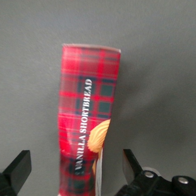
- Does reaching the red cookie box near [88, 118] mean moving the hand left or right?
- Pretty sure it's right.
